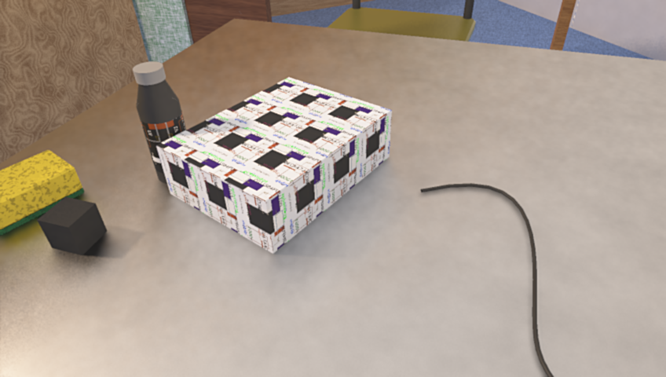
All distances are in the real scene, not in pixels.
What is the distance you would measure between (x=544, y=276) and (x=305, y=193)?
23.4cm

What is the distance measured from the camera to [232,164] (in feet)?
1.520

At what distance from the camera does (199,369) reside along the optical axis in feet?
1.180

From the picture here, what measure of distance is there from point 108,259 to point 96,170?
0.551 ft

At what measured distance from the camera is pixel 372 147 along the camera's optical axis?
54.1cm

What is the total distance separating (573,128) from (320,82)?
0.378 m

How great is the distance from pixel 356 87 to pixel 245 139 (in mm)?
298

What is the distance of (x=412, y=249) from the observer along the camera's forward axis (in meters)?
0.457

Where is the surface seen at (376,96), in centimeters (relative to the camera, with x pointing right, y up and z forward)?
(6.7, 14.1, 72.0)

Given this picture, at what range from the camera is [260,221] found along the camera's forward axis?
1.441 ft

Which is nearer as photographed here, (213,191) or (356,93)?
(213,191)

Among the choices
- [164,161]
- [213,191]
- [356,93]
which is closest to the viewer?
[213,191]

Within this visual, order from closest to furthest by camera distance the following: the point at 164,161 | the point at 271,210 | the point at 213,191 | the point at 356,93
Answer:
the point at 271,210, the point at 213,191, the point at 164,161, the point at 356,93

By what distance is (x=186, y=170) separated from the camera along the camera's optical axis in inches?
18.97

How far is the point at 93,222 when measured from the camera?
467 mm

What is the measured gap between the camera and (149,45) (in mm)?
2415

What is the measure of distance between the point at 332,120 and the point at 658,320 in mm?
355

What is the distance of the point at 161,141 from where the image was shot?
516 millimetres

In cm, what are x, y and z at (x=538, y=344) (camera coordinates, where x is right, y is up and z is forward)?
(16.0, -12.1, 36.6)

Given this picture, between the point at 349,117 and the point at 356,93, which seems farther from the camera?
the point at 356,93

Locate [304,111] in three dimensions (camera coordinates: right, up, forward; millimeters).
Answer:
(-33, 90, 548)

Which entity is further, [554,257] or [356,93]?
[356,93]

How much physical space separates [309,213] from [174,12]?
2099mm
